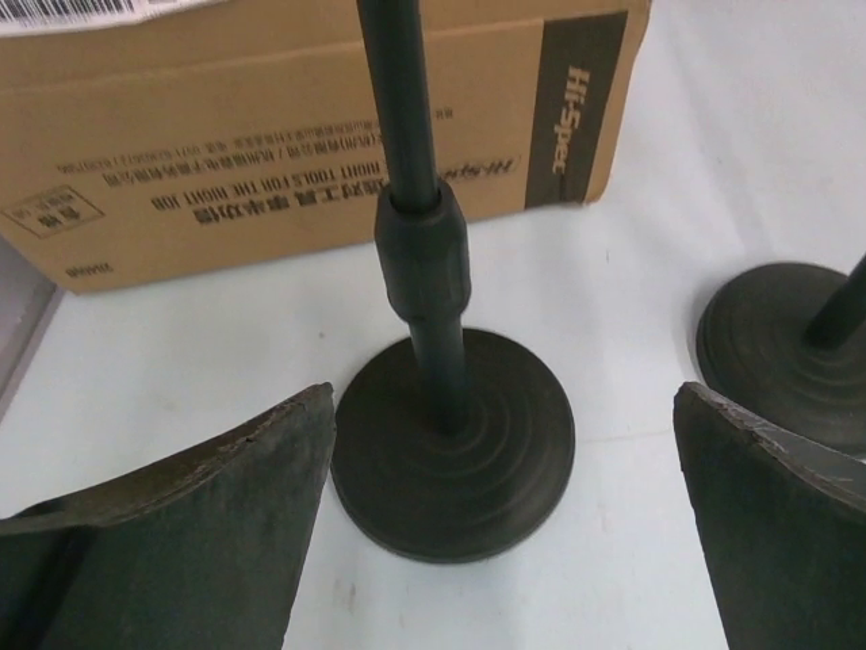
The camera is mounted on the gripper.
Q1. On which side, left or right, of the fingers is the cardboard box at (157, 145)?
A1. Left

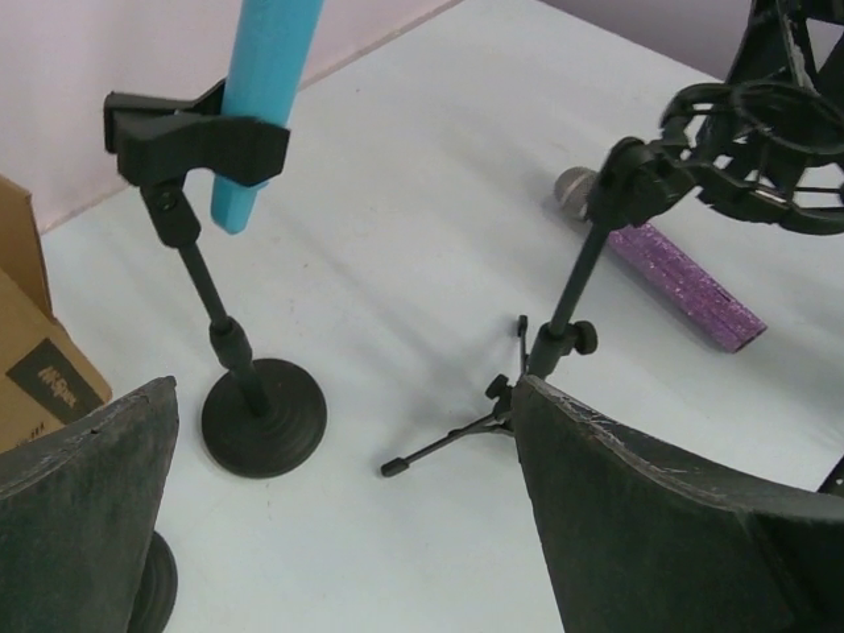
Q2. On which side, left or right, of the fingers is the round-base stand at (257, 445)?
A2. Left

